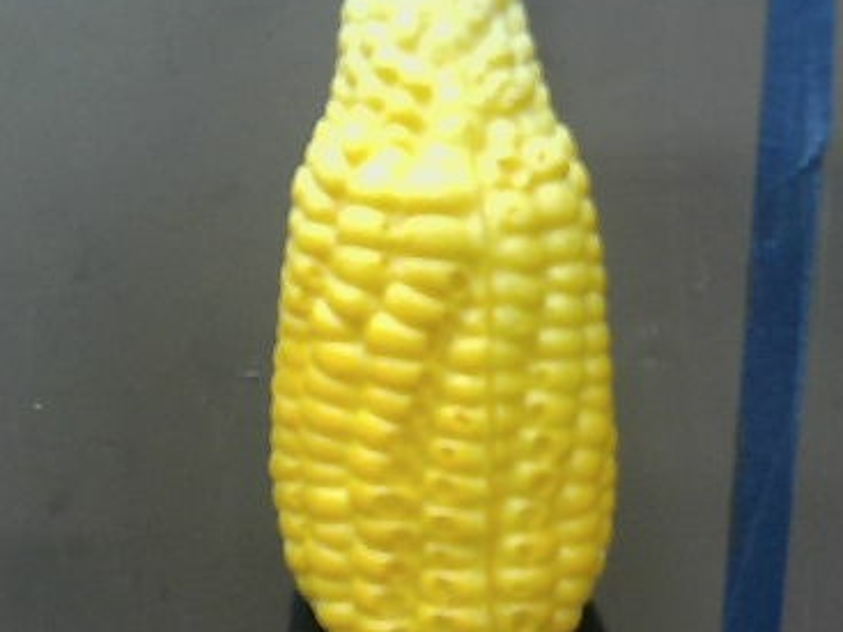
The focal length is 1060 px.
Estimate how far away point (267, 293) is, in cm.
17.9
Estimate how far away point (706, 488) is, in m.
0.179
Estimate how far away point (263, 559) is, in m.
0.190
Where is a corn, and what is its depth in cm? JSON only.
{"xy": [444, 417], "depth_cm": 12.3}
